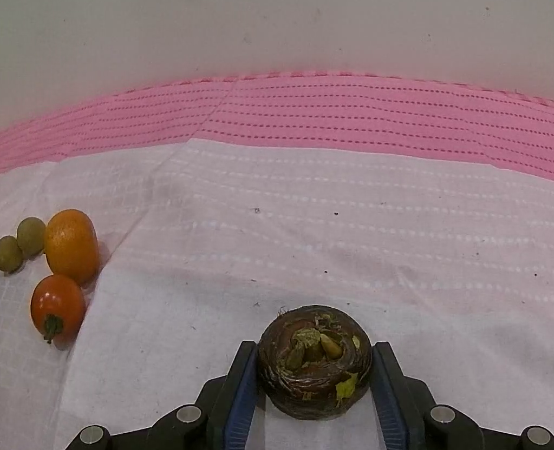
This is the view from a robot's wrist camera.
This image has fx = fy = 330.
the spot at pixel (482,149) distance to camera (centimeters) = 22.5
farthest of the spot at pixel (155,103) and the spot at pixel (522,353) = spot at pixel (155,103)
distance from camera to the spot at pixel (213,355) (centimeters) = 12.6
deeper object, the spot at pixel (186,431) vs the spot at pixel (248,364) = spot at pixel (248,364)
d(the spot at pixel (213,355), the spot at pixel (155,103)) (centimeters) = 29.5
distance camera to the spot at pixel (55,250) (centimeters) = 14.0
